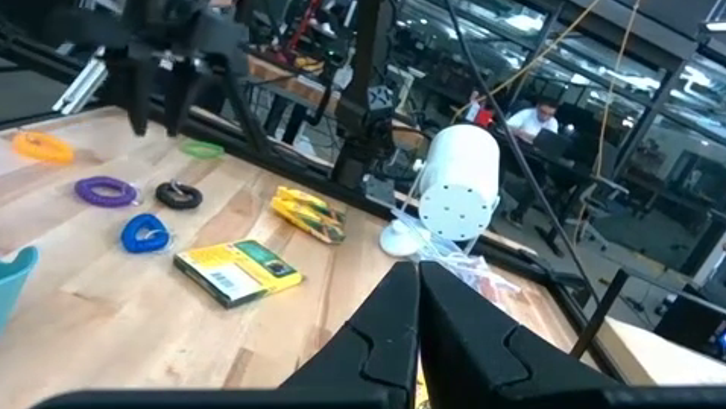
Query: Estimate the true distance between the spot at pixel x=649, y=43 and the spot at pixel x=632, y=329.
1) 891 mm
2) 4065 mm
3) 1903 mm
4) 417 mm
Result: 2
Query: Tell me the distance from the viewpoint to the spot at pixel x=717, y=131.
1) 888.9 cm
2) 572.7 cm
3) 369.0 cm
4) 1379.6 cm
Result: 3
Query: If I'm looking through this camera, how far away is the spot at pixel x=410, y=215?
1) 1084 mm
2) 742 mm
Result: 2
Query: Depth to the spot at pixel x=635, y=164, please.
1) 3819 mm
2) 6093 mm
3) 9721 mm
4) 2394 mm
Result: 1
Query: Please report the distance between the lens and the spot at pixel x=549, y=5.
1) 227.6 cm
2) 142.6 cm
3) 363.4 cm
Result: 3
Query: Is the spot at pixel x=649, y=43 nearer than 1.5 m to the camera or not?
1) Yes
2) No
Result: 2
